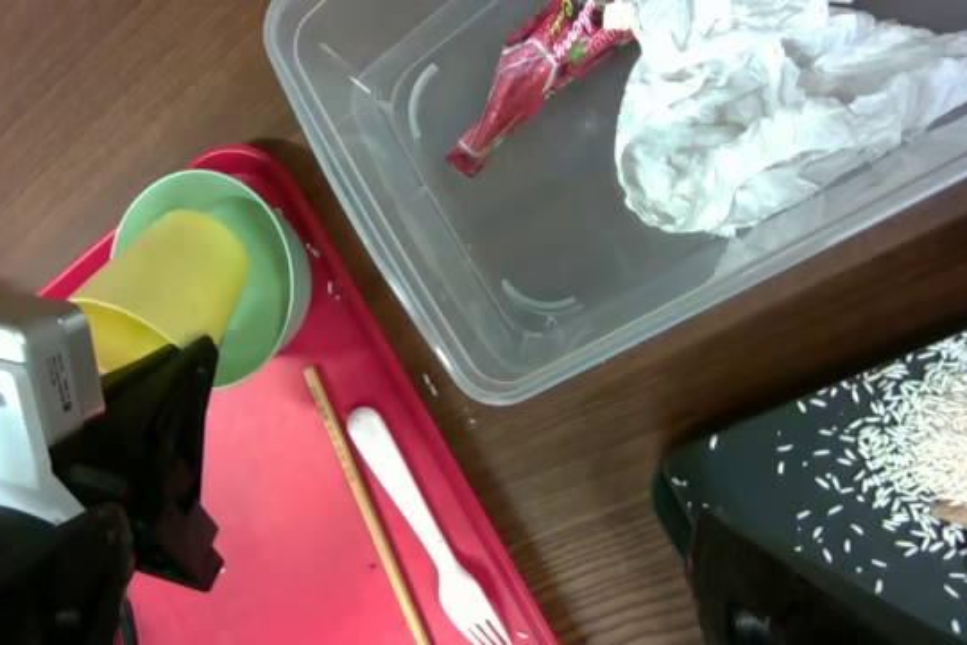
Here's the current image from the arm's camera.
(1) I need to know whether the crumpled napkin at pixel (754,99) is less than 40 cm from the hand's fingertips. Answer yes or no.
Solution: Yes
(2) Can you tell how far the red wrapper at pixel (530,81) is from the camera?
Solution: Approximately 28.0 cm
(3) In the photo, does the red wrapper at pixel (530,81) appear to the left of the hand? Answer yes or no.
Solution: No
